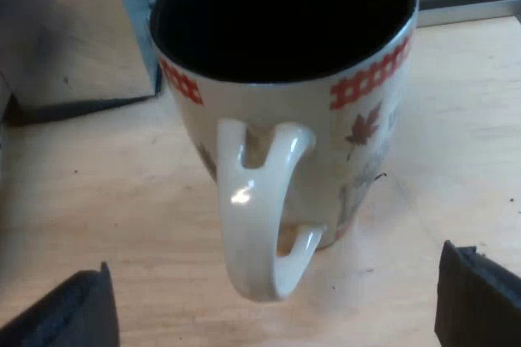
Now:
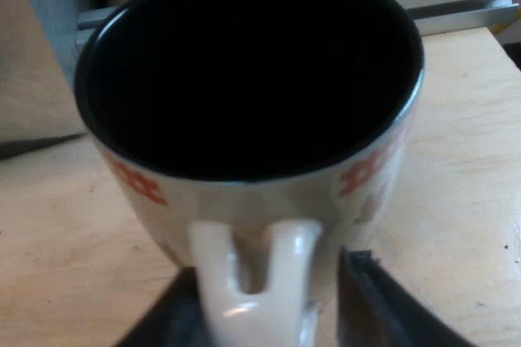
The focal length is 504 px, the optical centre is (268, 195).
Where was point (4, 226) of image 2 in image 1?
[80, 167]
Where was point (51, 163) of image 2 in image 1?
[120, 120]
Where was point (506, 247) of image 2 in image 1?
[512, 200]
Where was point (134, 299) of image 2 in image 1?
[185, 227]
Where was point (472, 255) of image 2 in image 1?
[480, 205]
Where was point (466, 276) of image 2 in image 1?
[473, 221]
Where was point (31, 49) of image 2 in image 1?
[110, 20]
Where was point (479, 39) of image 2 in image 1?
[505, 26]
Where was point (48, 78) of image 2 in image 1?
[122, 45]
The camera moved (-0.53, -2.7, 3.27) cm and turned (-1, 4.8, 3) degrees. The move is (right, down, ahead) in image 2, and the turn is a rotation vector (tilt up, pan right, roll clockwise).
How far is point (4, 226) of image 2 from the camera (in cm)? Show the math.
Match in image 1: (80, 167)
Lens distortion: small
With the camera's turn undone = (80, 167) rotated by (1, -4.8, -3) degrees = (29, 168)
Disparity in y = 168 - 226 = -58 px
Pixels from centre = 168 - 195 = -27 px
Depth = (focal length · move down - pixels from centre · move ahead) / disparity = (504 · (-2.7) - (-27) · 3.27) / (-58) = (-1360.8 - (-88.29)) / (-58) = -1272.51 / (-58) = 21.9 cm
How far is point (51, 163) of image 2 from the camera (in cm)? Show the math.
Match in image 1: (120, 120)
Lens distortion: small
With the camera's turn undone = (120, 120) rotated by (1, -4.8, -3) degrees = (68, 118)
Disparity in y = 118 - 163 = -45 px
Pixels from centre = 118 - 195 = -77 px
Depth = (focal length · move down - pixels from centre · move ahead) / disparity = (504 · (-2.7) - (-77) · 3.27) / (-45) = (-1360.8 - (-251.79)) / (-45) = -1109.01 / (-45) = 24.6 cm
